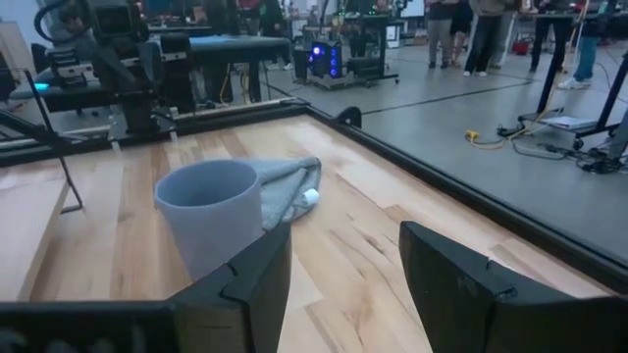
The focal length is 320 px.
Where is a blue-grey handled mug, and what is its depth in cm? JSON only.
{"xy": [208, 194], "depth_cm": 32.2}
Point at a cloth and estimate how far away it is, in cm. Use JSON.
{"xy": [288, 176], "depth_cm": 46.1}
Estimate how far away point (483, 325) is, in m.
0.061
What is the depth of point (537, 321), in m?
0.048
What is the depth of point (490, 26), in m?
4.256
